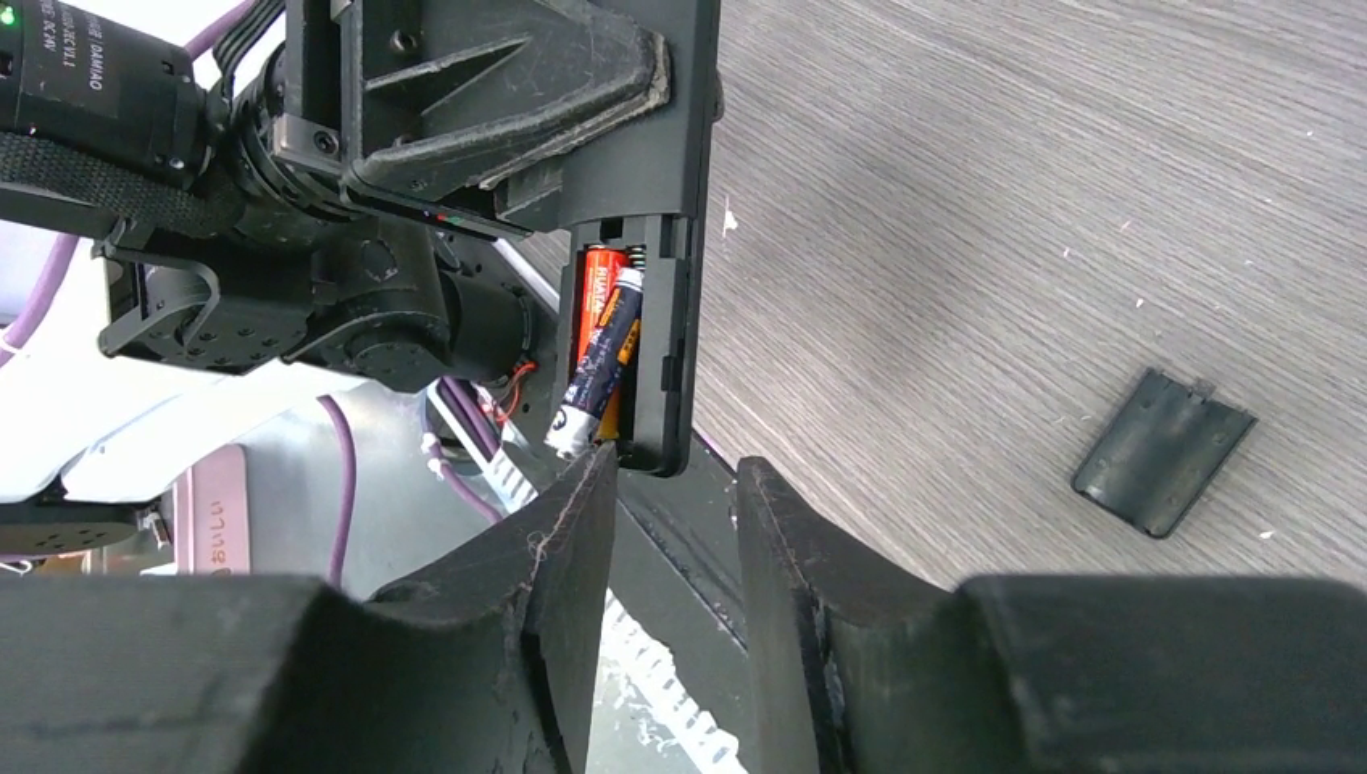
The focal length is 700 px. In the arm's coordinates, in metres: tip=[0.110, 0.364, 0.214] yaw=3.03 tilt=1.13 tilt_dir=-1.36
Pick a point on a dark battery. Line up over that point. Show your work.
Dark battery: pixel (610, 353)
Where the gripper would land: (673, 468)
Error right in the picture ≈ -0.010 m
Error up in the picture ≈ 0.025 m
Picture right, in the arm's axes = (cos(yaw), sin(yaw)) = (cos(3.03), sin(3.03)) = (-0.994, 0.111)
Picture up, in the arm's axes = (-sin(yaw), cos(yaw)) = (-0.111, -0.994)
Move = error right × picture right + error up × picture up = -0.010 × (-0.994, 0.111) + 0.025 × (-0.111, -0.994) = (0.007, -0.026) m
New position = tip + move = (0.110, 0.364) + (0.007, -0.026) = (0.117, 0.338) m
Length of the move = √(0.007² + (-0.026)²) = 0.027 m
Lined up to begin with (within 0.02 m)? 0.027 ≥ 0.02, so no
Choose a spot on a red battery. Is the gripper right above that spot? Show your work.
Red battery: pixel (605, 262)
Where the gripper would land: (673, 468)
Error right in the picture ≈ -0.014 m
Error up in the picture ≈ 0.047 m
Picture right, in the arm's axes = (cos(yaw), sin(yaw)) = (cos(3.03), sin(3.03)) = (-0.994, 0.111)
Picture up, in the arm's axes = (-sin(yaw), cos(yaw)) = (-0.111, -0.994)
Move = error right × picture right + error up × picture up = -0.014 × (-0.994, 0.111) + 0.047 × (-0.111, -0.994) = (0.009, -0.048) m
New position = tip + move = (0.110, 0.364) + (0.009, -0.048) = (0.119, 0.316) m
Length of the move = √(0.009² + (-0.048)²) = 0.049 m
Lined up (within 0.02 m)? 0.049 ≥ 0.02, so no
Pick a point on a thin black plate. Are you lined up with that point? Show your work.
Thin black plate: pixel (1174, 434)
Where the gripper would land: (673, 468)
Error right in the picture ≈ 0.094 m
Error up in the picture ≈ 0.018 m
Picture right, in the arm's axes = (cos(yaw), sin(yaw)) = (cos(3.03), sin(3.03)) = (-0.994, 0.111)
Picture up, in the arm's axes = (-sin(yaw), cos(yaw)) = (-0.111, -0.994)
Move = error right × picture right + error up × picture up = 0.094 × (-0.994, 0.111) + 0.018 × (-0.111, -0.994) = (-0.095, -0.007) m
New position = tip + move = (0.110, 0.364) + (-0.095, -0.007) = (0.015, 0.357) m
Length of the move = √((-0.095)² + (-0.007)²) = 0.095 m
Lined up (within 0.02 m)? 0.095 ≥ 0.02, so no
